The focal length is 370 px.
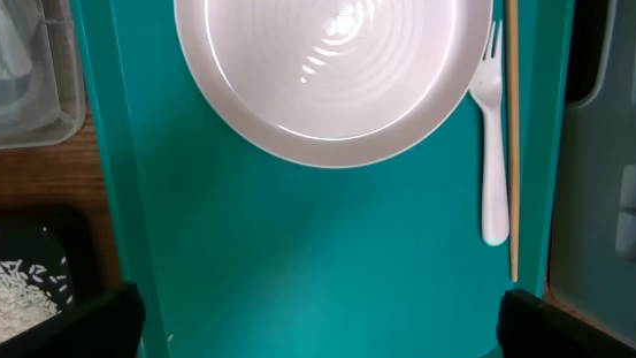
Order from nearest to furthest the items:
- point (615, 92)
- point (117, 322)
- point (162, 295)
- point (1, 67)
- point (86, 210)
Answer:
point (117, 322) < point (1, 67) < point (615, 92) < point (86, 210) < point (162, 295)

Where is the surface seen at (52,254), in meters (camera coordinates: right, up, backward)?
(-0.179, -0.051, -0.252)

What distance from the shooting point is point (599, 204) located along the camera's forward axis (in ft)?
0.808

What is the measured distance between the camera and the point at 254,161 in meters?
0.253

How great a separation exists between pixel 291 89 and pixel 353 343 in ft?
0.665

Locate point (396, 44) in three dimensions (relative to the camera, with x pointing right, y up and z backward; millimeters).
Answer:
(50, 87, -237)

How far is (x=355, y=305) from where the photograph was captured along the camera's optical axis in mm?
290

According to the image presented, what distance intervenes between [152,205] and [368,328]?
0.187 m

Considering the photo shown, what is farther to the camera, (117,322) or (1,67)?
(1,67)

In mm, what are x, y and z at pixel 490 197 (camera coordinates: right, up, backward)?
(125, -13, -269)

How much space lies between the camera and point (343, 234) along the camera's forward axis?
27.3cm

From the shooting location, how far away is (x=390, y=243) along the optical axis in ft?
0.916

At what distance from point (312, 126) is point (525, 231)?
18.3cm

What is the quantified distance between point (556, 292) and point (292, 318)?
8.43 inches

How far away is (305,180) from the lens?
26.0 centimetres

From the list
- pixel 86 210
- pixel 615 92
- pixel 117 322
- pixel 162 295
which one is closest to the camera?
pixel 117 322

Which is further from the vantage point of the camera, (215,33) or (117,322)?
(215,33)

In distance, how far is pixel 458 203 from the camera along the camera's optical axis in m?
0.276

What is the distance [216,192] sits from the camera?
0.255m

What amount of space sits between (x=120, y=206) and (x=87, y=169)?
0.108 feet

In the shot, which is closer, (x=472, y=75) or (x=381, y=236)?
(x=472, y=75)

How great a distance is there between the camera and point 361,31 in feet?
0.765

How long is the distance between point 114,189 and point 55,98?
0.064 m
